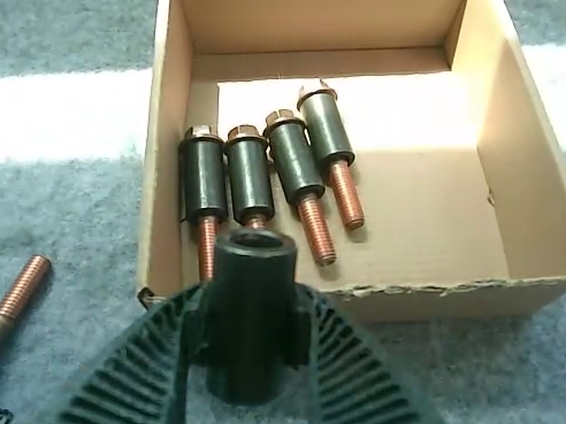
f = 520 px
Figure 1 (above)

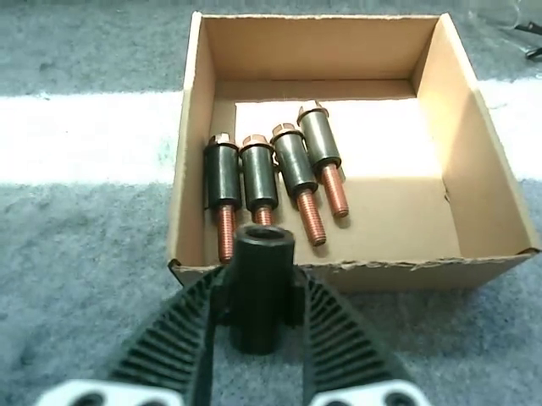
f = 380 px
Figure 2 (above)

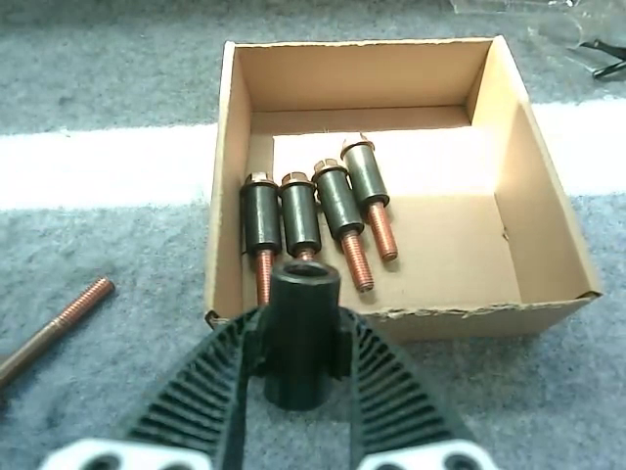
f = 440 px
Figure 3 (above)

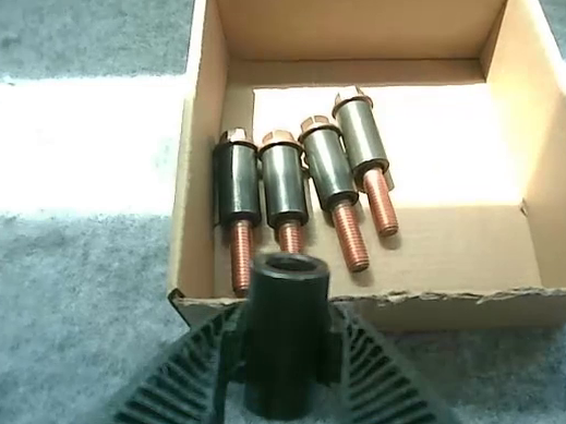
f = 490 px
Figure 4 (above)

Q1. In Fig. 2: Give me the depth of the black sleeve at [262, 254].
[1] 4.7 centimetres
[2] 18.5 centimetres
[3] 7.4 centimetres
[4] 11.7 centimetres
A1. 4

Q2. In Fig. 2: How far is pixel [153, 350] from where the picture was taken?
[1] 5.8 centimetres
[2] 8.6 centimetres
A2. 2

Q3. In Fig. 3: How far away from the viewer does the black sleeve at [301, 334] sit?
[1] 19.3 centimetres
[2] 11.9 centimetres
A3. 2

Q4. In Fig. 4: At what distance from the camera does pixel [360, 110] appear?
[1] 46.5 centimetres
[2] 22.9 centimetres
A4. 2

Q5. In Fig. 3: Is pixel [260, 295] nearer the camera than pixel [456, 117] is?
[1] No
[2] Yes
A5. 2

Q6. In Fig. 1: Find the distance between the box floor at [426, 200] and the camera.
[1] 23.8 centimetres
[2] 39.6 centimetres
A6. 1

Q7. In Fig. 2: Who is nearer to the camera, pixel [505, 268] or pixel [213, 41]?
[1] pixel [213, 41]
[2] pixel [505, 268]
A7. 2

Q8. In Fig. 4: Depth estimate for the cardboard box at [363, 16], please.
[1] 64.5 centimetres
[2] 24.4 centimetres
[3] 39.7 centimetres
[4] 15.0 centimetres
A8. 2

